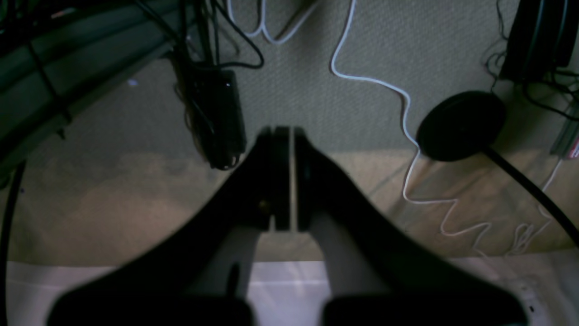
Pixel [129, 25] and pixel [352, 95]: which one is nearer to the camera?
=> That's pixel [129, 25].
Pixel [66, 190] and pixel [547, 270]: which one is nearer to the camera?
=> That's pixel [66, 190].
Pixel [70, 72] and pixel [412, 204]: which one is nearer to the camera?
=> That's pixel [70, 72].
